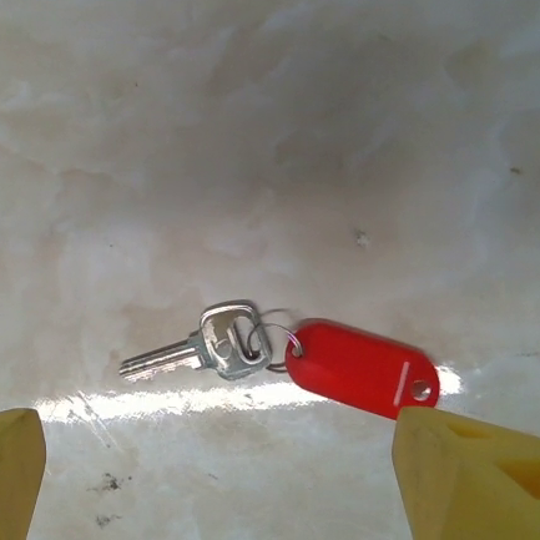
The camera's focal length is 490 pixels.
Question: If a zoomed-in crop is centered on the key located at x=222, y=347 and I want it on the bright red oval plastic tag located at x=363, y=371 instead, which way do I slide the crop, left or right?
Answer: Right.

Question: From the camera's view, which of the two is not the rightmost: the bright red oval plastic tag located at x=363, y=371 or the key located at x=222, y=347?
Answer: The key.

